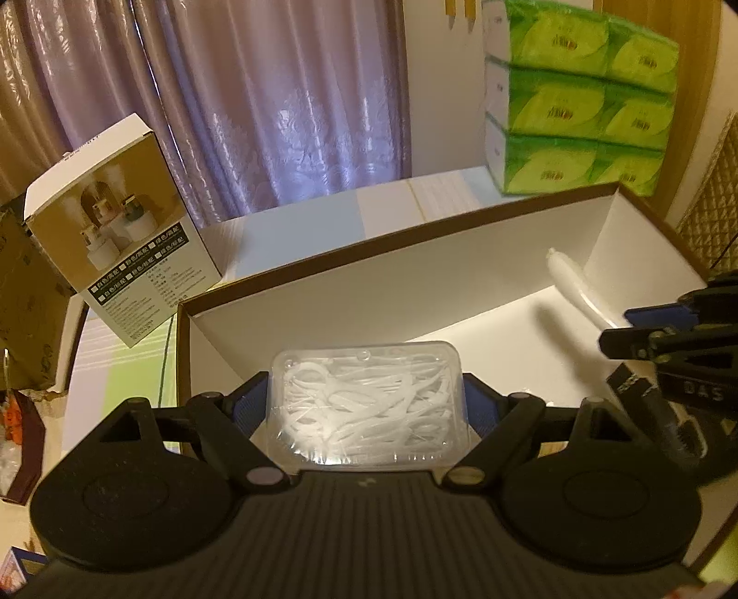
What's the depth to the surface at x=462, y=329? Give it in millimetres. Answer: 284
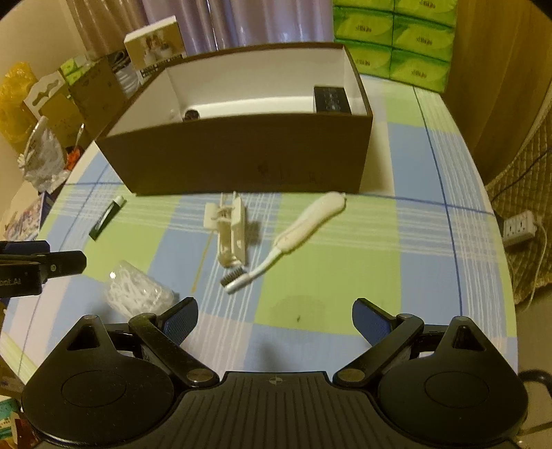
What's the depth to the surface at x=209, y=244? Give it in millimetres. Answer: 306
